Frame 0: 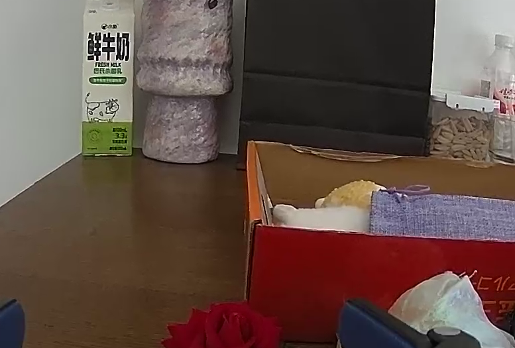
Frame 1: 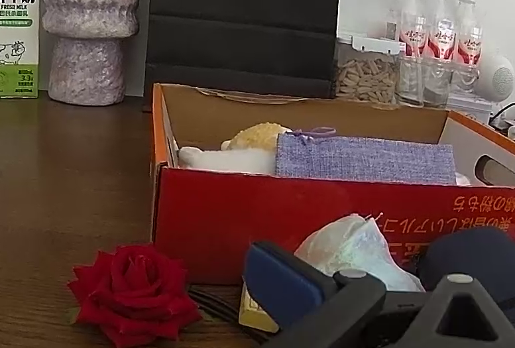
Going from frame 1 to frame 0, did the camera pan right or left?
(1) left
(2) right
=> 1
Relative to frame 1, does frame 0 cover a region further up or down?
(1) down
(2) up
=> 2
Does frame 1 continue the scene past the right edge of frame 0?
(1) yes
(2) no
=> 1
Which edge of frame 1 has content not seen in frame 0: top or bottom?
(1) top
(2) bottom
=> 2
